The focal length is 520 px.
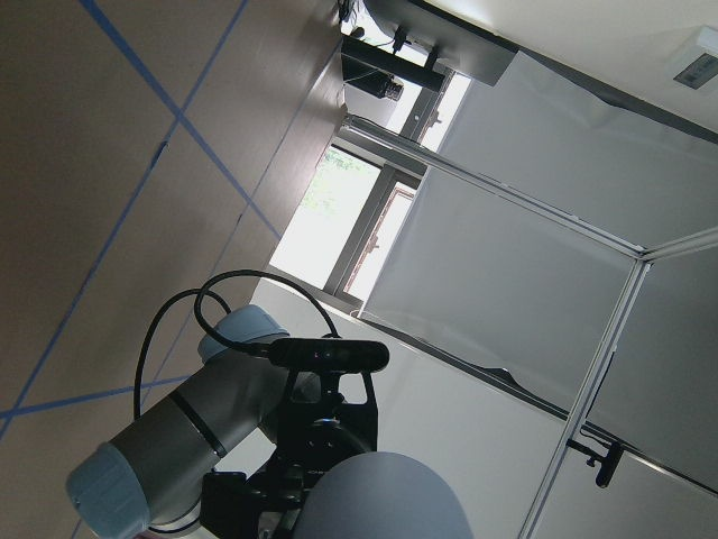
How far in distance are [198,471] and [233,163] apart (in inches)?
21.50

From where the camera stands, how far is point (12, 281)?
48.9 centimetres

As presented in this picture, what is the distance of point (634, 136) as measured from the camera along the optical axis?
110.08 inches

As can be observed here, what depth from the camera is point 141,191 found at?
63.6cm

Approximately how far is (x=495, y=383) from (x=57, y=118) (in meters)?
2.402

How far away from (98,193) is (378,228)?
2.342 m

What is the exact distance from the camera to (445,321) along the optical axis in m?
2.631

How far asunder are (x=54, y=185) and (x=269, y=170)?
59.1 cm

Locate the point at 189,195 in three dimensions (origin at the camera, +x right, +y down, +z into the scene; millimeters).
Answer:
(-249, -111, 762)

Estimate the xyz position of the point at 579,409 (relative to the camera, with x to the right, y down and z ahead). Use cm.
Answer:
(55.1, 34.4, 130.2)

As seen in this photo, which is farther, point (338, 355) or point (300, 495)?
point (338, 355)

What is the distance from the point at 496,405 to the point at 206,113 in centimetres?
216.7

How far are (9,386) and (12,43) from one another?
1.205 ft

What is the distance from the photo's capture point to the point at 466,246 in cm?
267.2

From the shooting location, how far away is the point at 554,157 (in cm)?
278.2

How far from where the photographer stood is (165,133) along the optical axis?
62.5 cm

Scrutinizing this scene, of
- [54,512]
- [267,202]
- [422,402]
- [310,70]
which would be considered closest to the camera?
[54,512]

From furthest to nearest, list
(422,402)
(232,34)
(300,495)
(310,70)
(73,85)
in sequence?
(422,402) → (310,70) → (232,34) → (73,85) → (300,495)

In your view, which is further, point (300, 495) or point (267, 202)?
point (267, 202)

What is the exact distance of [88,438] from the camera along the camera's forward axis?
81.1cm

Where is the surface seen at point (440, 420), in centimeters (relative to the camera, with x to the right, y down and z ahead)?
(38.7, 70.8, 248.1)

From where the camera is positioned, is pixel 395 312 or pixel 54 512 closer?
pixel 54 512

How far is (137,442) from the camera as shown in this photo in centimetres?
44.2
